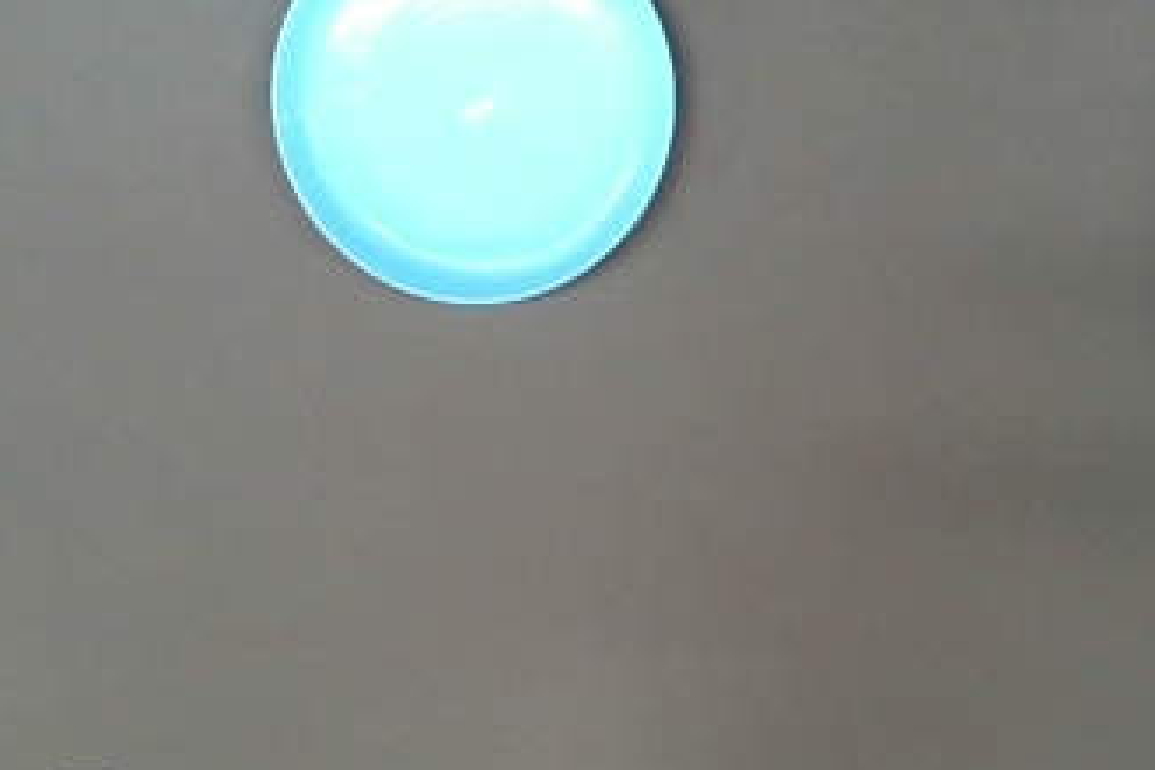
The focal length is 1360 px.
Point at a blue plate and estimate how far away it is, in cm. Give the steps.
Location: (470, 71)
Opposite edges: (274, 96), (673, 96)
Apparent size = 673 - 274 = 399 px
True size ≈ 18.4 cm
Distance from the camera = focal length * true size / apparent size = 1360 * 18.4 / 399 = 62.7 cm
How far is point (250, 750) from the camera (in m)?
0.709
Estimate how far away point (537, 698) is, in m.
0.687
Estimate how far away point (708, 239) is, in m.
0.634
